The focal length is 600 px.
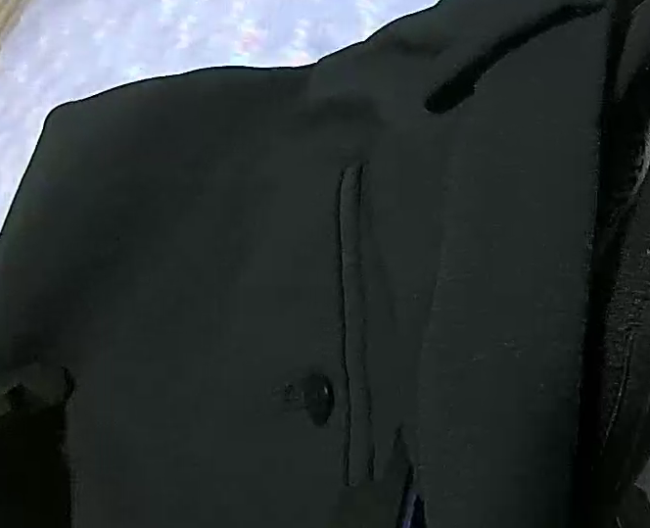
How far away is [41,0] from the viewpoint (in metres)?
1.029

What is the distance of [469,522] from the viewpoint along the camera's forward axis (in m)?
0.079

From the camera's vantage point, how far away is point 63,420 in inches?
8.59

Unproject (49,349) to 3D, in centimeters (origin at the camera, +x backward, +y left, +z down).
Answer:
(-22.5, 11.4, 3.3)

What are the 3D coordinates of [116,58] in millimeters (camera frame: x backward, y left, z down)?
(-558, 219, -200)

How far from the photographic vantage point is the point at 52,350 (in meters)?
0.225

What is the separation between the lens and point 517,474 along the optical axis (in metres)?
0.079

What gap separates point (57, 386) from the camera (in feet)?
0.720

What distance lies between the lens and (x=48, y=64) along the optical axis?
732 mm

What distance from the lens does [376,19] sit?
1.129 ft

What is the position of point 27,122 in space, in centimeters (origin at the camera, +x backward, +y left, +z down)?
(-67.6, 38.2, -16.9)

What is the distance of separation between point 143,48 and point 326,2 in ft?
0.738

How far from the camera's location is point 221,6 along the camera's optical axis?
1.530ft
